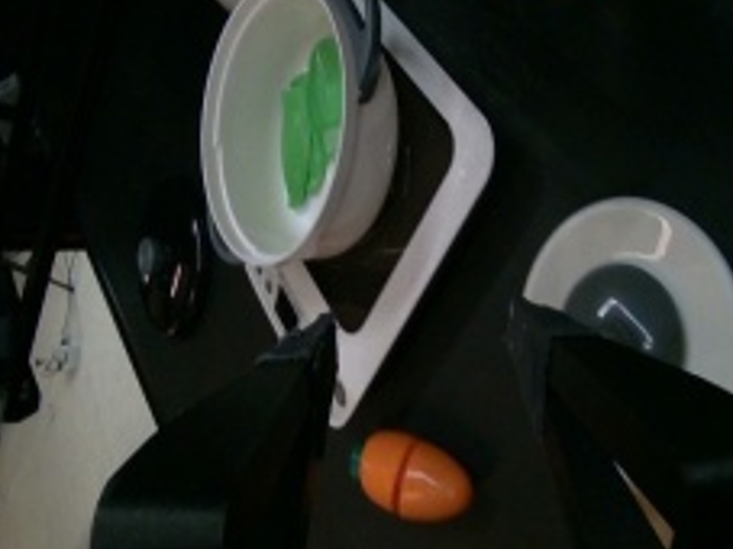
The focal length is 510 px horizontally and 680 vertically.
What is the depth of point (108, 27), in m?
0.588
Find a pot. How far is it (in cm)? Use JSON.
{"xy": [253, 143], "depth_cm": 31.9}
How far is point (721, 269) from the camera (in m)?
0.211
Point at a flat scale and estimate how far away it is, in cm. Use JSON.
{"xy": [414, 208], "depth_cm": 27.6}
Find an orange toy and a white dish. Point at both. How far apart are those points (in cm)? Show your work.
Orange toy: at (414, 473), depth ≈ 27.5 cm
White dish: at (640, 295), depth ≈ 23.0 cm
Gap in the image plane ≈ 12.6 cm
Depth gap = 27.5 - 23.0 = 4.5 cm
Distance = √(gap in the image plane² + depth gap²) = √(12.6² + 4.5²) = 13.4 cm
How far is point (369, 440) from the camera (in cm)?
30.0
